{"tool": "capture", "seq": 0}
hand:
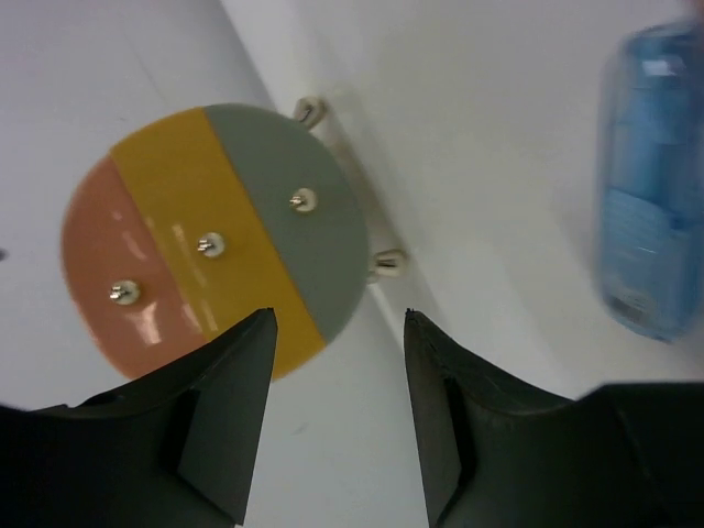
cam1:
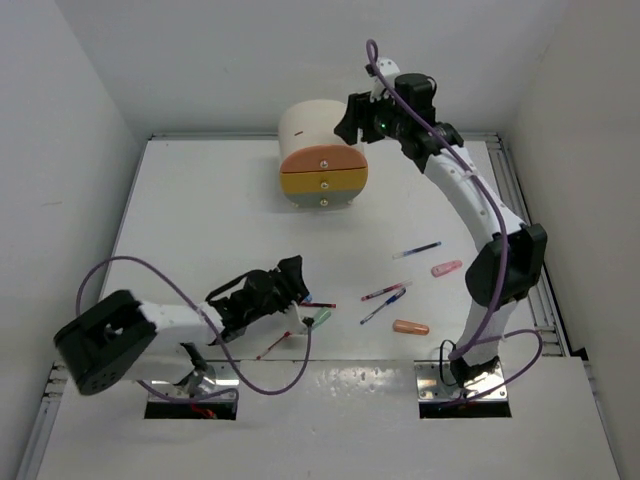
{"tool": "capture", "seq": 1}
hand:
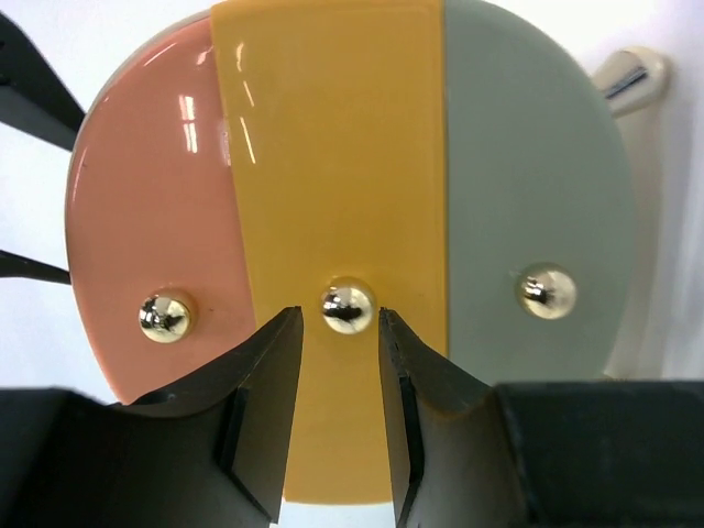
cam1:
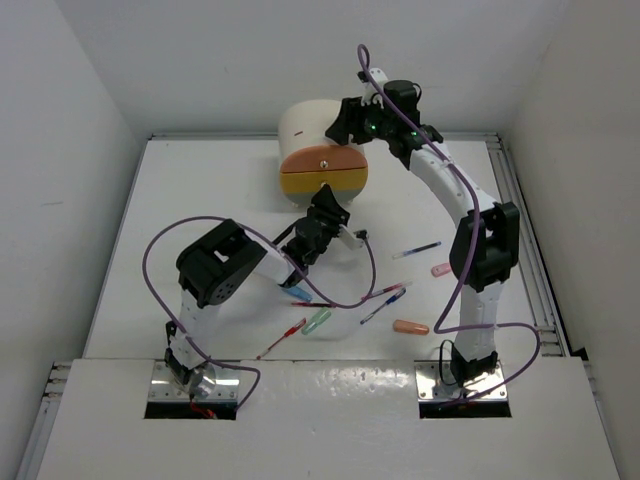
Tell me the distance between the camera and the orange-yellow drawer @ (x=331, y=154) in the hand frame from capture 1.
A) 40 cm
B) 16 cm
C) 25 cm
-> B
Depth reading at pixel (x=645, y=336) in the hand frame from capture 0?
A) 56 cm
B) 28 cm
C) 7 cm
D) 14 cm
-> D
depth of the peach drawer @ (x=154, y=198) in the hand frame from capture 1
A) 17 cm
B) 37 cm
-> A
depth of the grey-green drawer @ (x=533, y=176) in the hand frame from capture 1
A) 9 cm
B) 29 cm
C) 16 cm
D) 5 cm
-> C
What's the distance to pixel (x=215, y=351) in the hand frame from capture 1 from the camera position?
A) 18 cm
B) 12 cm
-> A
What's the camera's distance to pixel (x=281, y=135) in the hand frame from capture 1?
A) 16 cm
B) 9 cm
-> A
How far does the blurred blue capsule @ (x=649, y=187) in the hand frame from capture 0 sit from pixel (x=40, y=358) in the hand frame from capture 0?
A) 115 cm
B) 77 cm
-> B
